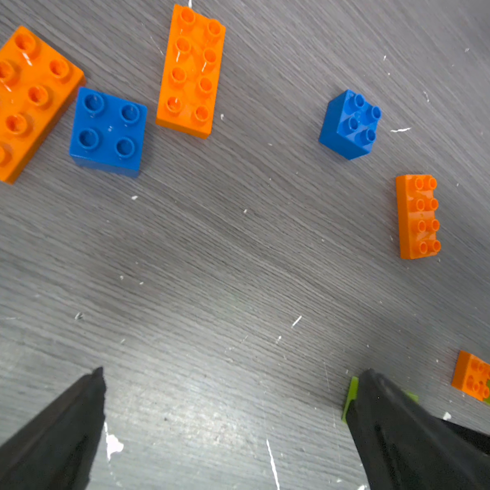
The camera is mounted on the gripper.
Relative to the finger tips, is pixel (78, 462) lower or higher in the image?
lower

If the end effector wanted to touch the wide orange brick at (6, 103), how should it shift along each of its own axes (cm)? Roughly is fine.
10 centimetres to the left, 8 centimetres up and 8 centimetres forward

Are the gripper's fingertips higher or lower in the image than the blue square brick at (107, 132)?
lower

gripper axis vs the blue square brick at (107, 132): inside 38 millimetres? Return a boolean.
false

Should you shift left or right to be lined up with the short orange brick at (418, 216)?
right

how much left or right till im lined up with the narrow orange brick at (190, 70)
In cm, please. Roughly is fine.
2 centimetres to the left

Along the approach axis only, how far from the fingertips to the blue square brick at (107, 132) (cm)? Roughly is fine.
roughly 8 centimetres

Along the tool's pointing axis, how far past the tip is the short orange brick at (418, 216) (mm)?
roughly 141 millimetres

